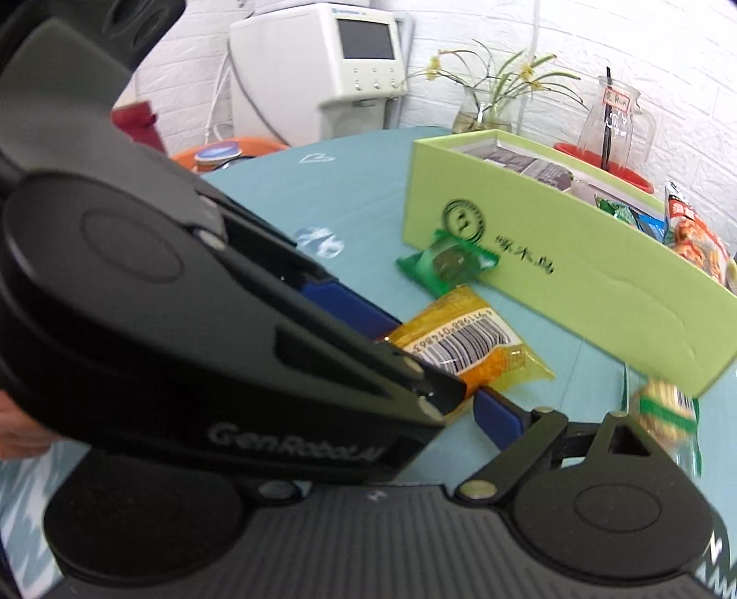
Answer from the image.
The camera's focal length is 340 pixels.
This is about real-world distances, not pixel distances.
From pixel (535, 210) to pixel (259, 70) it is 80 centimetres.
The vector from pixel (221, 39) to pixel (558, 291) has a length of 109 centimetres.
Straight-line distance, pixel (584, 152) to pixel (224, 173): 57 centimetres.
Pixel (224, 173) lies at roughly 40 centimetres from the camera.
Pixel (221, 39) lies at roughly 70 centimetres from the camera.
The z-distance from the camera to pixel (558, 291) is 21 centimetres.
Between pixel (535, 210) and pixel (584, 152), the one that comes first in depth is pixel (535, 210).
